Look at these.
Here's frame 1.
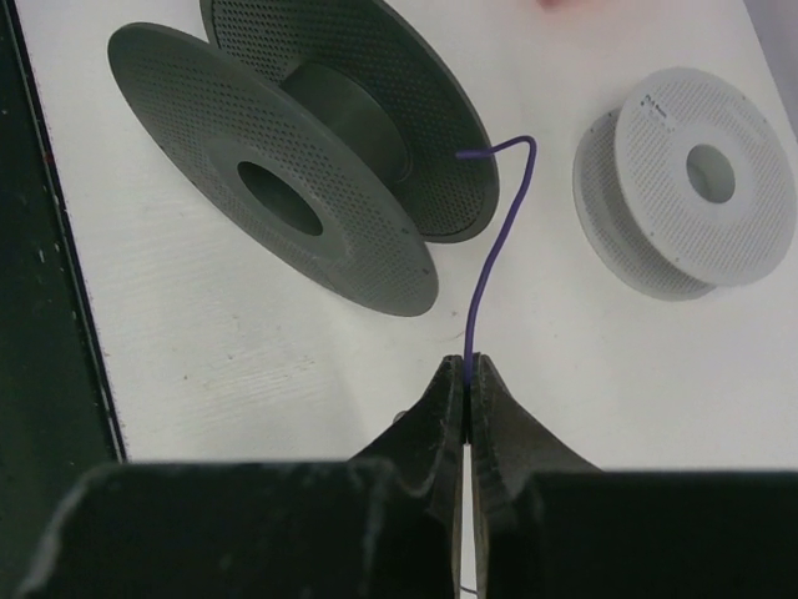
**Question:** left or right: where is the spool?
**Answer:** right

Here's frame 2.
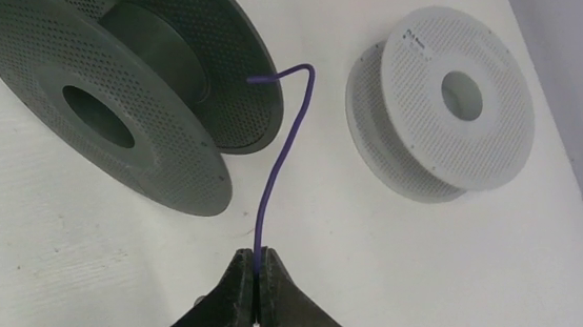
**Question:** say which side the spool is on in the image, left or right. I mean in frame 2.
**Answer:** right

